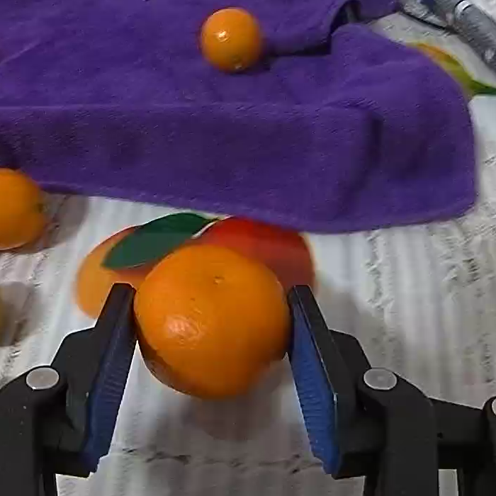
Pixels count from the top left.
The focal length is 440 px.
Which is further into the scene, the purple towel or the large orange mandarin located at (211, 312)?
the purple towel

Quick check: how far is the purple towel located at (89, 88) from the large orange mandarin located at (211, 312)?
about 16.0 centimeters

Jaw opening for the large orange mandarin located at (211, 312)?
about 3.7 centimeters

